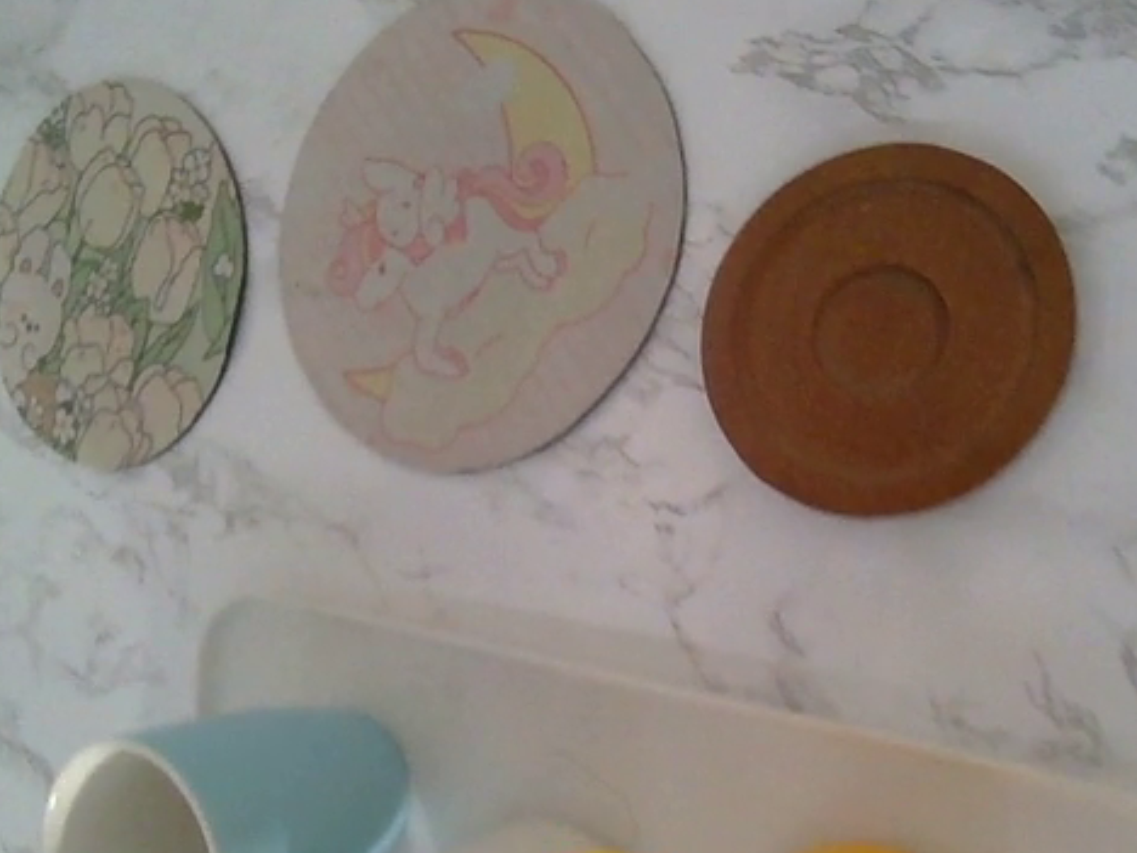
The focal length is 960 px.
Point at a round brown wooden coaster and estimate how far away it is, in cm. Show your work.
Position in the image: (887, 341)
Opposite edges: (703, 346), (1074, 312)
Span in the image = sqrt((1074 - 703)^2 + (346 - 312)^2) = 373 px
Actual span: about 10.8 cm
Depth = focal length * actual span / span in the image = 960 * 10.8 / 373 = 27.8 cm
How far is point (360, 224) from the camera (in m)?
0.376
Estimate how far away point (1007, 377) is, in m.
0.267
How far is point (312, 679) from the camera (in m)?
0.393
